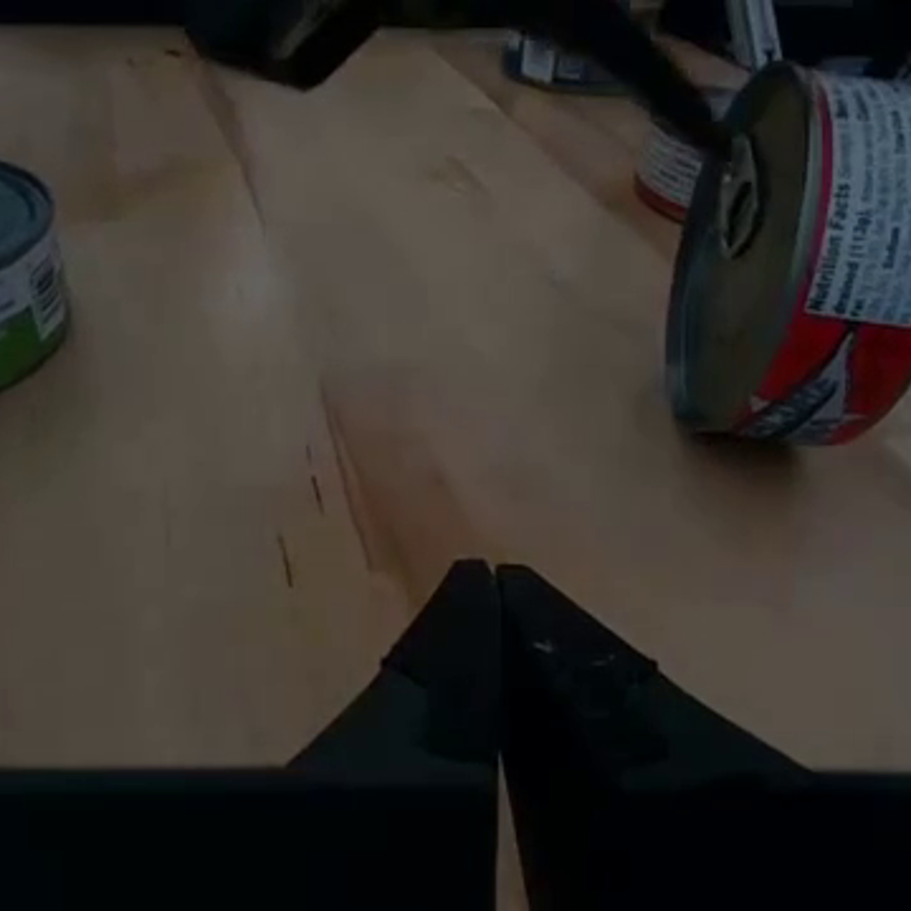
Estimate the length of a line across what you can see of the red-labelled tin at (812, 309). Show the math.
True size ≈ 7.7 cm
Opposite edges: (792, 445), (847, 77)
Apparent size = sqrt((847 - 792)^2 + (445 - 77)^2) = 372 px
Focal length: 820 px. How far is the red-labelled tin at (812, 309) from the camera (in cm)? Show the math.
Depth = focal length * true size / apparent size = 820 * 7.7 / 372 = 17.0 cm
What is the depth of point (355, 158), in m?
0.338
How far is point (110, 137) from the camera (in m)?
0.335
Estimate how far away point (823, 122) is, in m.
0.159
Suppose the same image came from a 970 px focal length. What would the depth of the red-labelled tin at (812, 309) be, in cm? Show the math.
Depth = focal length * true size / apparent size = 970 * 7.7 / 372 = 20.1 cm
